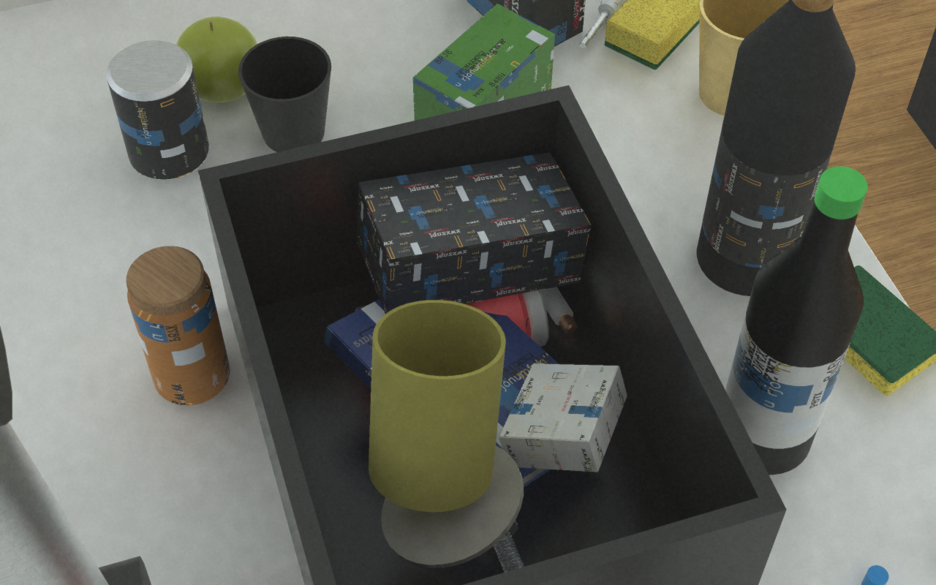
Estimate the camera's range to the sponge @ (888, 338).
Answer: ~116.8cm.
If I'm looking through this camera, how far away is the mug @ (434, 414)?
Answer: ~90.6cm.
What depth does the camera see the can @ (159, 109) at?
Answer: ~122.9cm.
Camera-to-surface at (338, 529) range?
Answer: ~108.7cm.
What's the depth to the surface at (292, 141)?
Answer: ~130.5cm.
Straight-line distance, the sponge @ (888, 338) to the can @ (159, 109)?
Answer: ~64.3cm.
